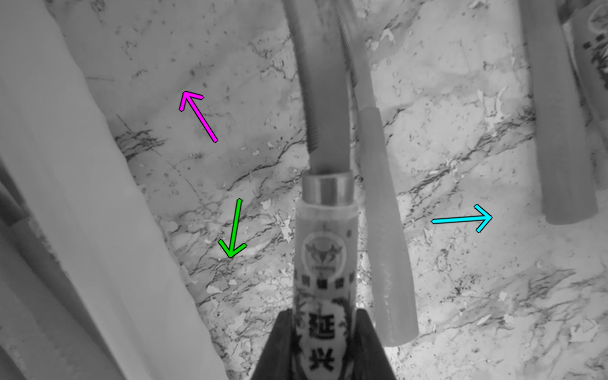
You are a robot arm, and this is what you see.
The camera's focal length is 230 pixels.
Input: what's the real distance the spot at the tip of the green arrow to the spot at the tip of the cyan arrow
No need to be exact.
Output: 0.19 m.
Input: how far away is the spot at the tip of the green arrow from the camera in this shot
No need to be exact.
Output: 0.16 m.
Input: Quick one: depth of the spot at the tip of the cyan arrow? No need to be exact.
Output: 0.17 m.
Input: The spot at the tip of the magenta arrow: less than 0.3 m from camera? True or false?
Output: True.
